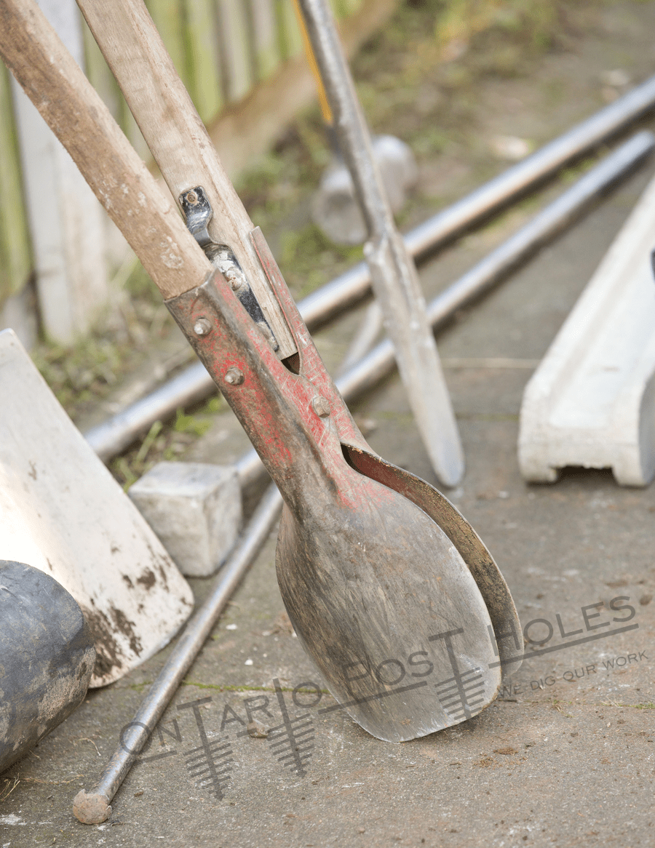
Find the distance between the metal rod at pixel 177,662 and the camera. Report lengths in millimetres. 998 millimetres
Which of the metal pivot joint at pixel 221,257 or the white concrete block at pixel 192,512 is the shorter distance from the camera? The metal pivot joint
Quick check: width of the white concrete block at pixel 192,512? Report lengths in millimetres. 84 millimetres
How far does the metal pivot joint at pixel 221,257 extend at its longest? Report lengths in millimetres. 130 millimetres
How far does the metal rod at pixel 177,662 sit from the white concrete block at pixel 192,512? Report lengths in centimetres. 14.7 centimetres
